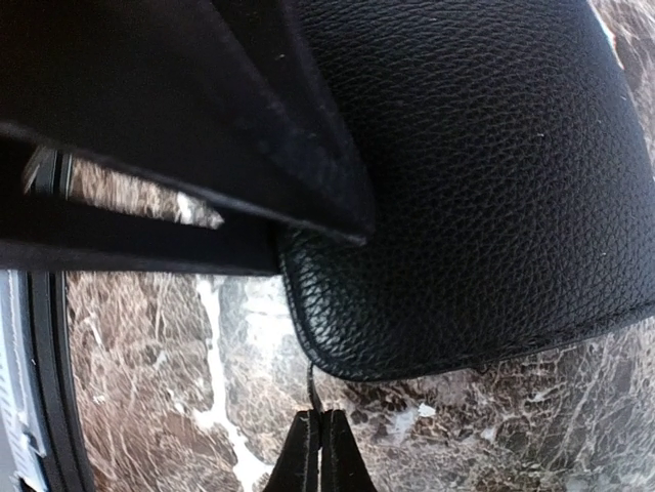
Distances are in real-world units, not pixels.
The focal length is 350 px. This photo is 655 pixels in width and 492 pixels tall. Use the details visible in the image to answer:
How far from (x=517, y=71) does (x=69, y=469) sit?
308 mm

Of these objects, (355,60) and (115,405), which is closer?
(355,60)

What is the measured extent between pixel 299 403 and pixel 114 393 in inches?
3.90

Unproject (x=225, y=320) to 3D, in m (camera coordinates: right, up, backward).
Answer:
(-0.033, -0.027, -0.122)

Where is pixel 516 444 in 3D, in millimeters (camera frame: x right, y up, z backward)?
(69, -68, -95)

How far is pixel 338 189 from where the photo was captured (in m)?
0.056

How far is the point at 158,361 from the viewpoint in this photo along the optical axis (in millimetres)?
132

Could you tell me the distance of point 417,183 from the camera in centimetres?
7.1

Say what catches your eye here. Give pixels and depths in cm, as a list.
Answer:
- black grained zip case (481, 185): 6.6 cm
- black rail (46, 380): 16.2 cm

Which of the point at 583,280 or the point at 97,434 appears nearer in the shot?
the point at 583,280

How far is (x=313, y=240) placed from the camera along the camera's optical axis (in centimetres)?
7.7

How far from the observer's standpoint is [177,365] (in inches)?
5.10

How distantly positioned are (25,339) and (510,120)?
0.265 meters

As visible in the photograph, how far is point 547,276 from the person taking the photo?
0.203ft

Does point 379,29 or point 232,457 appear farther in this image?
point 232,457

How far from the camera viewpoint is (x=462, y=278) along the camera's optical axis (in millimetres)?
67

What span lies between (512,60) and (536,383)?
0.096m

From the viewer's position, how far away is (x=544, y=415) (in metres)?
0.092
